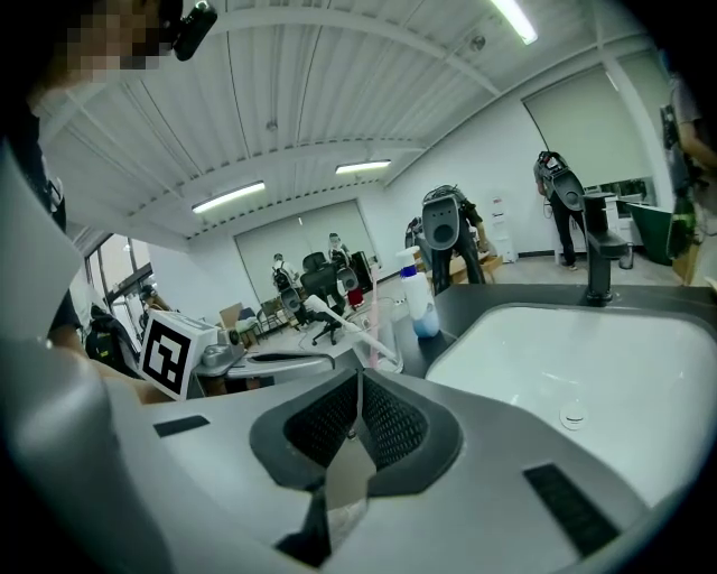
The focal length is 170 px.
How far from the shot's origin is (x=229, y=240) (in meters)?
3.36

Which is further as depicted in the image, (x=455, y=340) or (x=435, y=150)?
(x=435, y=150)

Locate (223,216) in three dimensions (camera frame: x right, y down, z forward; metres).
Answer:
(-3.024, -1.516, 3.004)

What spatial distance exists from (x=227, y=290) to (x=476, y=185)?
18.741 ft

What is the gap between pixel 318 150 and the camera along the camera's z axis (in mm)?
2230

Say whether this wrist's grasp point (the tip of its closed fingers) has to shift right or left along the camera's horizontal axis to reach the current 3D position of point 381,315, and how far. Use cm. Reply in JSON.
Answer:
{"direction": "right", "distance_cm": 4.2}

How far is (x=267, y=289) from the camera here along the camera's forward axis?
386.4 centimetres

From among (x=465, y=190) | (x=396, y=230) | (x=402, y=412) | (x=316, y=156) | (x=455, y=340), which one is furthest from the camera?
(x=396, y=230)

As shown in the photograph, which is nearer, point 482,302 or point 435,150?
point 482,302

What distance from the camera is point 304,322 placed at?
10.413 ft

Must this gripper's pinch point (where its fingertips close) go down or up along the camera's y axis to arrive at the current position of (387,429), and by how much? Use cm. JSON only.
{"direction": "down", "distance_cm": 2.3}

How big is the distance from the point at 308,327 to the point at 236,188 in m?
2.65

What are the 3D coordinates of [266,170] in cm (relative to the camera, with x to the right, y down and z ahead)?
(-156.7, -190.6, 229.5)

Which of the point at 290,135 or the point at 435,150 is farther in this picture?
the point at 435,150

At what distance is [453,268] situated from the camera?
5.857 feet

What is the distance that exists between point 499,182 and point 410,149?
1.84 m

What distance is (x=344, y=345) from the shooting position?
2.02 m

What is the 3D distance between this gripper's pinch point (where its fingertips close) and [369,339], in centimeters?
14.6

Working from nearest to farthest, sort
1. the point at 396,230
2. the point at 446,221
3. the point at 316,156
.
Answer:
the point at 446,221
the point at 316,156
the point at 396,230

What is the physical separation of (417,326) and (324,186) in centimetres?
447.4

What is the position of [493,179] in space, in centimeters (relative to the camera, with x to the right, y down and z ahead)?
(235.4, -186.7, 225.2)

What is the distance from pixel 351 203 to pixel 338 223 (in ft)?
2.31

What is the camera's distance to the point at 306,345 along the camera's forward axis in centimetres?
236.8

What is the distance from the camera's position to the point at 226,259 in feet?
11.04

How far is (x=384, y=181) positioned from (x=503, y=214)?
328.7 centimetres

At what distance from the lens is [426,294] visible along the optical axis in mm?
289

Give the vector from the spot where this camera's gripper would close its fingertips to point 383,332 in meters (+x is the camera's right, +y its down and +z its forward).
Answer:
(0.045, 0.023, 0.160)
